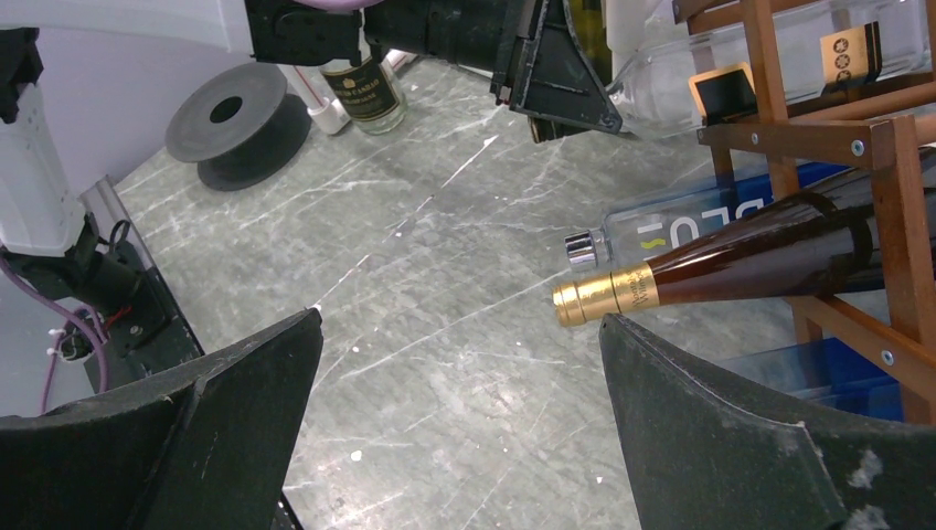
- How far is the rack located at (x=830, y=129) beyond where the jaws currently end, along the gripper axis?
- 11.9 centimetres
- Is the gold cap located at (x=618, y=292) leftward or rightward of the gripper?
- right
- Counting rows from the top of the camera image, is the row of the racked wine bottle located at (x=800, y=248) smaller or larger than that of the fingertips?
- smaller
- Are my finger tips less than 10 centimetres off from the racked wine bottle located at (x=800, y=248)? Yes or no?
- no
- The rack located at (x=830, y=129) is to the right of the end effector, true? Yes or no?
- yes
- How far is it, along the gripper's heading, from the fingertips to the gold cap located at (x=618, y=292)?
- 9.3 centimetres
